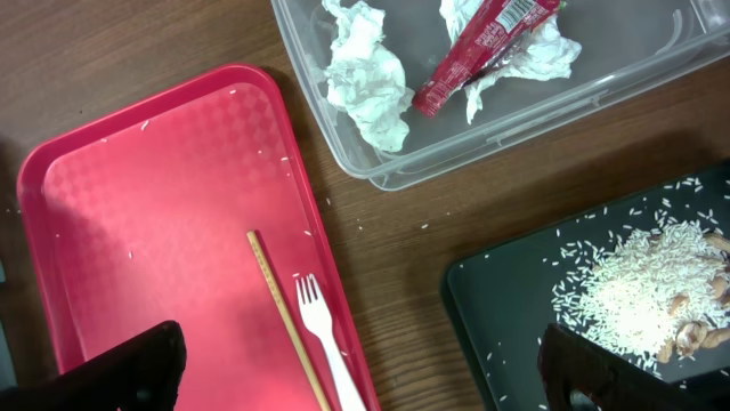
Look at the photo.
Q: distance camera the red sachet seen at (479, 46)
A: Measured from the camera, the red sachet seen at (479, 46) is 29.4 centimetres away.
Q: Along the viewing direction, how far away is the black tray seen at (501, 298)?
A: Along the camera's viewing axis, the black tray seen at (501, 298) is 31.3 centimetres out.
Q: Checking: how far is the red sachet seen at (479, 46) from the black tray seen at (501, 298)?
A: The distance of the red sachet seen at (479, 46) from the black tray seen at (501, 298) is about 20.8 centimetres.
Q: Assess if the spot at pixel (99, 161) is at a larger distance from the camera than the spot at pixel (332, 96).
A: yes
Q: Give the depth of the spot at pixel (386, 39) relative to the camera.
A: Looking through the camera, the spot at pixel (386, 39) is about 33.7 centimetres away.
